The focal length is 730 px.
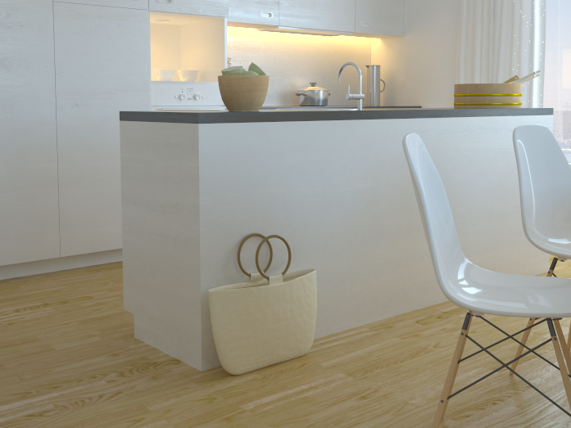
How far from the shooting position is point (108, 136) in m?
4.30

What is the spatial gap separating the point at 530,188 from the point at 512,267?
143 centimetres

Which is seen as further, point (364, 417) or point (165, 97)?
point (165, 97)

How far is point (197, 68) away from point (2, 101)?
5.05ft

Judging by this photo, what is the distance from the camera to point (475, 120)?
3629mm

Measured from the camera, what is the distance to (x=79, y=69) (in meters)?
4.13

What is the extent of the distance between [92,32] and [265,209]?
1987 mm

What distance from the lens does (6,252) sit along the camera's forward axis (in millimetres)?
3998

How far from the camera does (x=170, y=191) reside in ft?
9.07

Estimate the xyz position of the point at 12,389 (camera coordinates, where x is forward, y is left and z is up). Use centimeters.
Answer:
(255, 94, -60)

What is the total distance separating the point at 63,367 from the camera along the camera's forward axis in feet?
9.07

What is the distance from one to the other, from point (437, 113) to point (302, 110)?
0.69m

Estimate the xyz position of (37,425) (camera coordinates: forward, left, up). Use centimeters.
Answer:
(228, 76, -65)

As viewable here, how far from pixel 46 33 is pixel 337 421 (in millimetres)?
2781

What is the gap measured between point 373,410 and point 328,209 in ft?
3.07

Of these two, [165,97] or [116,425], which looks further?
[165,97]

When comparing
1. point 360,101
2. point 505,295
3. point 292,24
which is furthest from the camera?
point 292,24

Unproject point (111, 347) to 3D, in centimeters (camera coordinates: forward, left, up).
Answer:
(298, 70, -54)

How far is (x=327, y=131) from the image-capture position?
2.98 meters

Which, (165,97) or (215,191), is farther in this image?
(165,97)

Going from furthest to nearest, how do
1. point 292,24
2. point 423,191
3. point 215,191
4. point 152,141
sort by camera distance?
1. point 292,24
2. point 152,141
3. point 215,191
4. point 423,191

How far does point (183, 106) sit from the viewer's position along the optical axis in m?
4.63

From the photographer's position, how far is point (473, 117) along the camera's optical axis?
3614 mm
